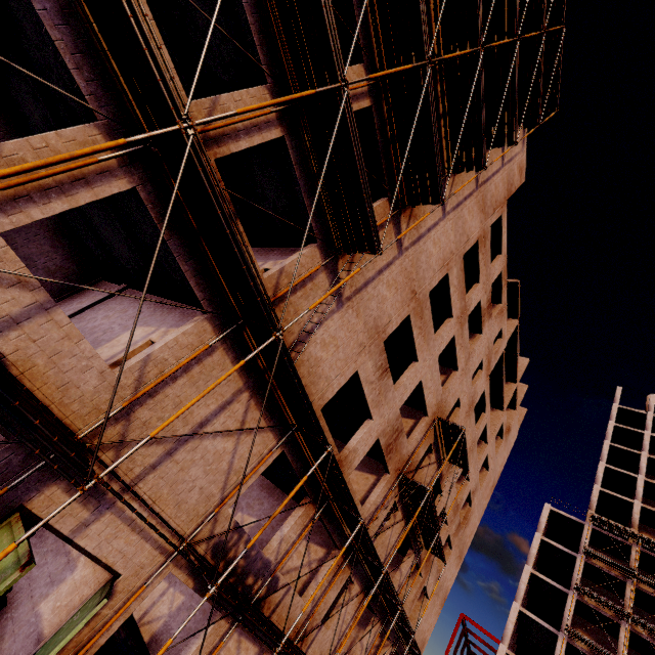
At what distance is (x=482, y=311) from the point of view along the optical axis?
70.9ft

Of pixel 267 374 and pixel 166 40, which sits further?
pixel 166 40

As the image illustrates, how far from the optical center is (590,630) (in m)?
33.5

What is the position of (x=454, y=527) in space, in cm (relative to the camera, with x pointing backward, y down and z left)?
(-2569, 1569, -999)

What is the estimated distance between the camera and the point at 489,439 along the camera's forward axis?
94.5 ft

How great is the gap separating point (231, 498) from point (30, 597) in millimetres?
4971

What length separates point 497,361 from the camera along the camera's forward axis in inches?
1121

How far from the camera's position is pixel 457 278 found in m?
17.8

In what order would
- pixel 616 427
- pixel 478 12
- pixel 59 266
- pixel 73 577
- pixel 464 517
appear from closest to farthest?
1. pixel 73 577
2. pixel 478 12
3. pixel 59 266
4. pixel 464 517
5. pixel 616 427

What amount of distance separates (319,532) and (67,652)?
33.2 ft

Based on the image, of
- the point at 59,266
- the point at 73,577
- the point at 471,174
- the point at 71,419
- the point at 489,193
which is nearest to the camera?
the point at 71,419

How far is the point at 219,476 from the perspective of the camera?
8711 millimetres

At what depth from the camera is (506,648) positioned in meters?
31.3

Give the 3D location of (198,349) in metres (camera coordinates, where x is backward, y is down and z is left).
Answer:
(-7.66, 0.51, 3.03)

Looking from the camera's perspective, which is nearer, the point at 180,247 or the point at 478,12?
the point at 180,247

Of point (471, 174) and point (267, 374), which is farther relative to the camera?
point (471, 174)

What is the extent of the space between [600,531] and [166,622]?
4514cm

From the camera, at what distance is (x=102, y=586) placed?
23.0ft

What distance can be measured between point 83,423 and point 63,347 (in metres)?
1.53

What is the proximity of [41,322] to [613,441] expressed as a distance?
231ft

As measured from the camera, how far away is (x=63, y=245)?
14.9 metres

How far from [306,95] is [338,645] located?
2116 centimetres

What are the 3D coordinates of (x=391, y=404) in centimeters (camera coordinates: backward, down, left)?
(-1485, 350, -290)
